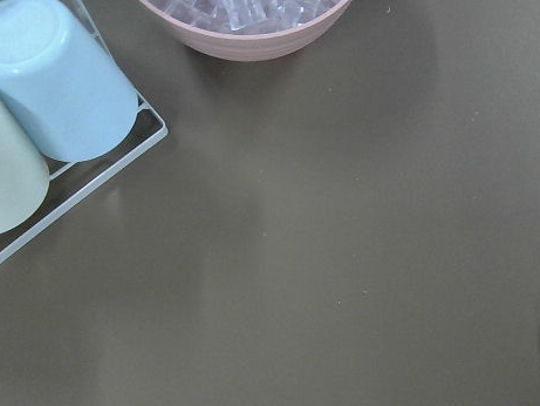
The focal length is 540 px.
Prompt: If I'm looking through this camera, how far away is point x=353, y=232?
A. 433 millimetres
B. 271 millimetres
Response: A

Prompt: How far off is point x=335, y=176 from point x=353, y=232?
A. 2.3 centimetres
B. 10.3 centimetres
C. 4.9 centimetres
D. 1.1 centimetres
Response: C

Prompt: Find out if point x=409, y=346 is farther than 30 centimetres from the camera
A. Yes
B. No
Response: A

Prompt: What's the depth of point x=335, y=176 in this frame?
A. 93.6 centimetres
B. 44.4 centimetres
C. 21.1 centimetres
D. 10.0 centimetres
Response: B

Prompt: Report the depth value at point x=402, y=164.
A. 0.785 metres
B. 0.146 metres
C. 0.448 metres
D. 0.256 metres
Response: C

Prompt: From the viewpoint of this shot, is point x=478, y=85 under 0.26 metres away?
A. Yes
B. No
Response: B

